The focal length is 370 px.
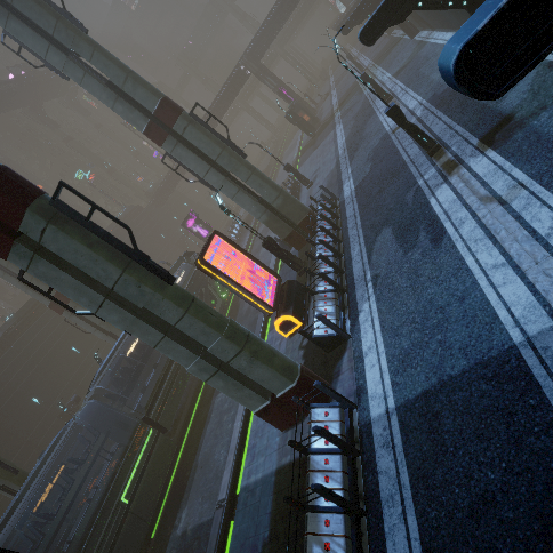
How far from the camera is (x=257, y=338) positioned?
10.0 metres

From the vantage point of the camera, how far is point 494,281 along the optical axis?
8.42 metres

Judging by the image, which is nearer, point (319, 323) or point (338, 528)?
point (338, 528)

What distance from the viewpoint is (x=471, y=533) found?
19.8 ft

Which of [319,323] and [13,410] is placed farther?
[13,410]

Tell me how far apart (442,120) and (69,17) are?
16.8 m

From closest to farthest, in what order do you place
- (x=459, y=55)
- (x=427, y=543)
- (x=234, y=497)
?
(x=459, y=55) → (x=427, y=543) → (x=234, y=497)

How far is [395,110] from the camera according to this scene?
13.3 meters

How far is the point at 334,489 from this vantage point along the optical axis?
8049mm

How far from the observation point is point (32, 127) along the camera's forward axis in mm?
64809

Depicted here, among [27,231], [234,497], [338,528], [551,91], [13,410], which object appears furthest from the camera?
[13,410]

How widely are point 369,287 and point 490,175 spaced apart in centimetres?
471

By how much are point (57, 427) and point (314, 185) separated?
2948cm

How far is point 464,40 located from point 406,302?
7542mm

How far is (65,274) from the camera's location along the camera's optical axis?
347 inches

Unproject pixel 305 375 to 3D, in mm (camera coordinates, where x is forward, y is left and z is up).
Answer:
(10350, -753, -2683)

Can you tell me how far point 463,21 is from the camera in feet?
60.9

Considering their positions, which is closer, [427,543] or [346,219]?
[427,543]

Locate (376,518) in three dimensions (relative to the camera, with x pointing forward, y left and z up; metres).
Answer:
(7.43, -1.85, -4.56)

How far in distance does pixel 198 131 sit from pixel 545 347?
612 inches

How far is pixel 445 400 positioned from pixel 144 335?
7280mm

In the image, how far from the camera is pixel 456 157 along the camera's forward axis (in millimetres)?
12801

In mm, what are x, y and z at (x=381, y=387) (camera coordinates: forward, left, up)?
(9309, -2493, -2671)
